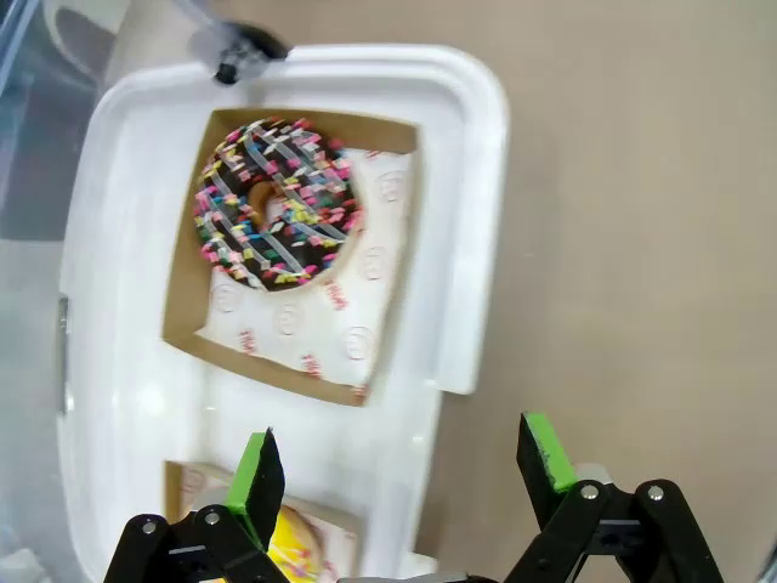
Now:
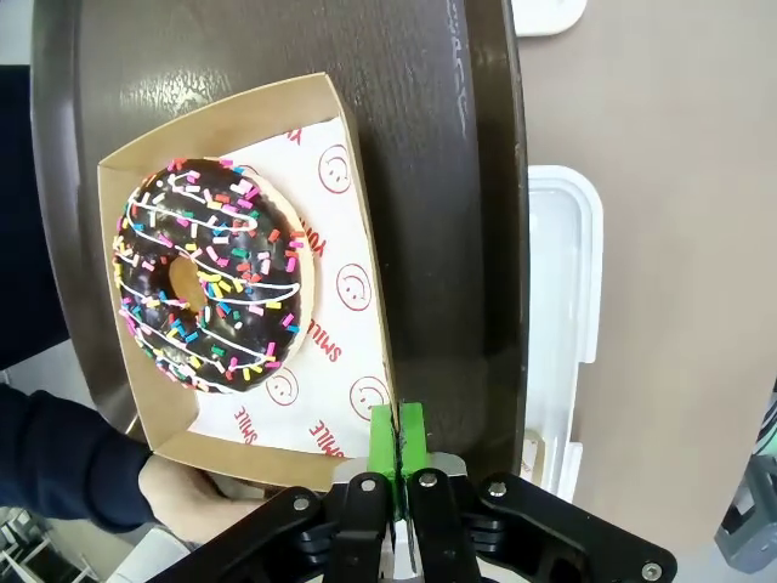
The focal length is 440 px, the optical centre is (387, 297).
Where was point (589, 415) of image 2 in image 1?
[457, 512]
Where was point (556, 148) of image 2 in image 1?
[456, 48]
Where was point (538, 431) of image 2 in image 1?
[358, 518]
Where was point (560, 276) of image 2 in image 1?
[430, 227]
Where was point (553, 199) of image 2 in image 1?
[433, 98]
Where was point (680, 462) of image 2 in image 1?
out of view
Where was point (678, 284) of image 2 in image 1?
[645, 285]
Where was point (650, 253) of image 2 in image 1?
[597, 219]
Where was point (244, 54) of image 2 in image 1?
out of view
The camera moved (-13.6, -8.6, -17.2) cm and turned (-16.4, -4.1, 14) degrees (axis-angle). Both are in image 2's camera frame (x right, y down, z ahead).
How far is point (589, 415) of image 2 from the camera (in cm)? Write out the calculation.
Same point in image 1: (457, 512)
Lens distortion: too large to triangulate
Estimated depth ≈ 42.2 cm
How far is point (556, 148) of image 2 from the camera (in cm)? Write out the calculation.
Same point in image 1: (456, 48)
Lens distortion: too large to triangulate
Estimated depth ≈ 35.0 cm
